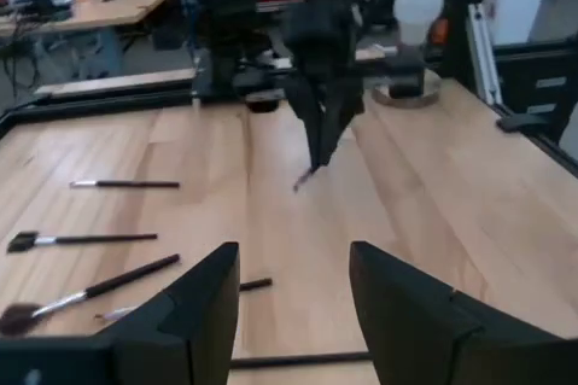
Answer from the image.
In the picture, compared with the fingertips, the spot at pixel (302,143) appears higher.
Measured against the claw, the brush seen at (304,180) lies right.
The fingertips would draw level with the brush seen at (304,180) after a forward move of 320 mm.
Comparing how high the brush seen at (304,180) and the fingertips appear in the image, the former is higher.
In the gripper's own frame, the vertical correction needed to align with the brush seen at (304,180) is 79 mm down.
